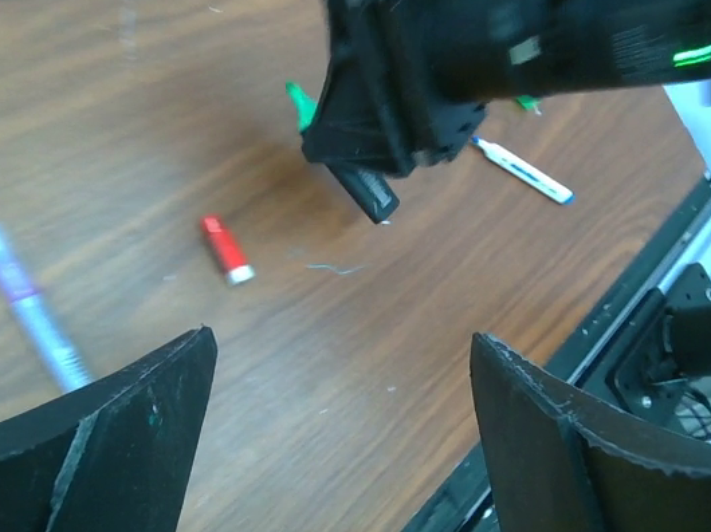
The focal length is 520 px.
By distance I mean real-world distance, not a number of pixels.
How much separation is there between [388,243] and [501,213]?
114 millimetres

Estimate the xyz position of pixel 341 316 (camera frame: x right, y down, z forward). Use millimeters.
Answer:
(-9, 32, 330)

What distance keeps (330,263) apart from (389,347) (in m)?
0.07

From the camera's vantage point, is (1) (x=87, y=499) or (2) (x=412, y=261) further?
(2) (x=412, y=261)

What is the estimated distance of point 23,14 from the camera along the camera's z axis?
27.8 centimetres

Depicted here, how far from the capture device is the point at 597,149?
0.50 meters

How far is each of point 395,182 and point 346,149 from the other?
9.7 cm

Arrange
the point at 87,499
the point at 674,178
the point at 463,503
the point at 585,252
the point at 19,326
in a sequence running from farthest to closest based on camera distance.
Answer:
1. the point at 674,178
2. the point at 585,252
3. the point at 463,503
4. the point at 19,326
5. the point at 87,499

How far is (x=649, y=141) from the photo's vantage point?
54.7cm

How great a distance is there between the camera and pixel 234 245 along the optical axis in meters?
0.29

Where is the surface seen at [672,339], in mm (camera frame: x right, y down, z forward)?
(283, 66, 456)

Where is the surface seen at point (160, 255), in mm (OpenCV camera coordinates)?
(-106, -6, 286)

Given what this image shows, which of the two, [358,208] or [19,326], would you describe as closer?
[19,326]

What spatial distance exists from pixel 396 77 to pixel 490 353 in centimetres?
13.7

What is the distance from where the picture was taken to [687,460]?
0.07m

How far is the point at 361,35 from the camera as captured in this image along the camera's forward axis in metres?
0.21

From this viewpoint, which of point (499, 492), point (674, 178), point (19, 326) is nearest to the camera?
point (499, 492)

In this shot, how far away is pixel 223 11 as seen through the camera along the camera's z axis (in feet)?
1.10

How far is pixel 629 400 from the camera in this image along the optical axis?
42.8cm

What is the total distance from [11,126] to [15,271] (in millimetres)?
76

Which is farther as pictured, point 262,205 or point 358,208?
point 358,208

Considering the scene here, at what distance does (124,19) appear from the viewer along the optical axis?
0.994ft

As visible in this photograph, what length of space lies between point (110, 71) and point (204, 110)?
5.4 centimetres
